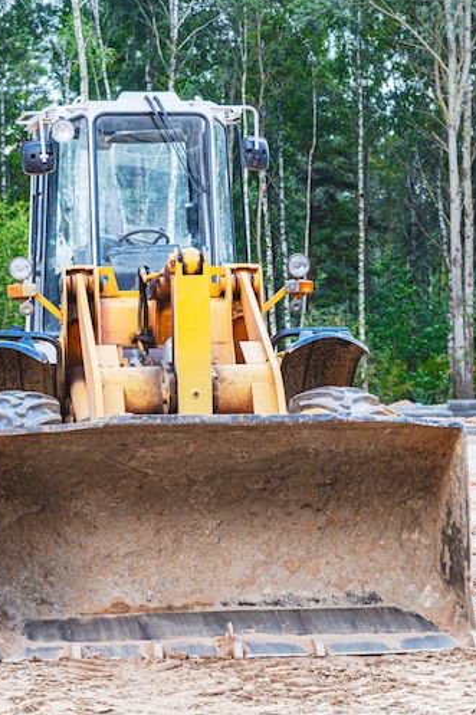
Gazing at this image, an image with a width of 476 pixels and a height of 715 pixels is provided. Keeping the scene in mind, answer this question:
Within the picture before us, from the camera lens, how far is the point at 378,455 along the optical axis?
5865mm

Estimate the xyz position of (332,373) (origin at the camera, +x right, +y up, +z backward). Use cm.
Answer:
(53, -9, -722)

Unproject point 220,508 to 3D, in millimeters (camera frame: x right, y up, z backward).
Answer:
(-78, -681, -5836)

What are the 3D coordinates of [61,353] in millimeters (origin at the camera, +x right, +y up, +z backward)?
(-934, 23, -6820)

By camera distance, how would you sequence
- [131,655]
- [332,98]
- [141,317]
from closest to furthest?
[131,655] → [141,317] → [332,98]

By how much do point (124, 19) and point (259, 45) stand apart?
4114 millimetres

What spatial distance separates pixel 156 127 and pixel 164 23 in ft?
99.8

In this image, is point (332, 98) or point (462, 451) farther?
point (332, 98)

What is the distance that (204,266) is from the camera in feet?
20.3

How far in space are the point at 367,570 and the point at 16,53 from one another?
1363 inches

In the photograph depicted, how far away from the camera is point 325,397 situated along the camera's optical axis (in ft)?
21.4

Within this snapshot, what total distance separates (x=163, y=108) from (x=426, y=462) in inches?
112

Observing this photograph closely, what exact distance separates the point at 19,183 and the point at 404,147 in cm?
1223

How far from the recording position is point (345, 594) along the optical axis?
18.9 feet

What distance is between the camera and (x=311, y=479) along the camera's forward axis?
587 centimetres

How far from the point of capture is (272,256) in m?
37.2

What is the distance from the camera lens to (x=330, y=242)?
128 ft

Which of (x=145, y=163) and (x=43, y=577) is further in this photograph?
(x=145, y=163)

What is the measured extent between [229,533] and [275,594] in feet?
1.13

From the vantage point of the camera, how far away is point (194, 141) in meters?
7.55

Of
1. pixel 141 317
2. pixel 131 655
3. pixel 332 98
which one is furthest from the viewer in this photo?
pixel 332 98

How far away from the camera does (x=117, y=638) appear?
17.7 ft

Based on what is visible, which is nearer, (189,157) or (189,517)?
(189,517)
